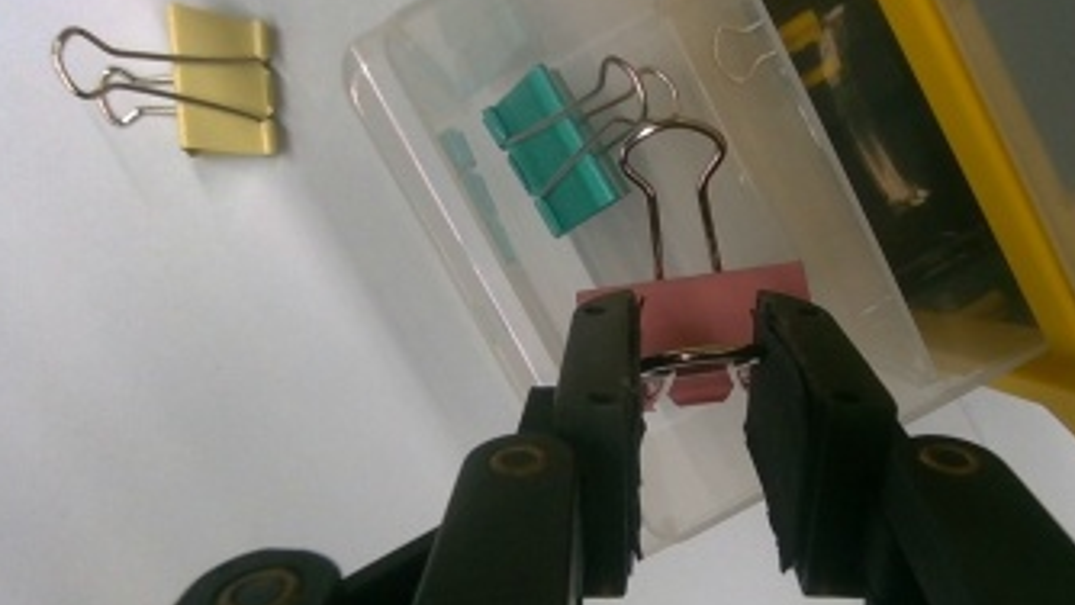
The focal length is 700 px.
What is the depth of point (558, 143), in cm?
19.5
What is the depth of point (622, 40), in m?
0.231
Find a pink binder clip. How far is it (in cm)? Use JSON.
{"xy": [700, 352], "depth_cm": 10.8}
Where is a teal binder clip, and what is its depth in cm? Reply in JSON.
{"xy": [558, 133], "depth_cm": 19.4}
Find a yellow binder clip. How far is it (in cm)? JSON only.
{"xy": [220, 82], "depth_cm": 21.0}
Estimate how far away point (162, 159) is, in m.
0.225
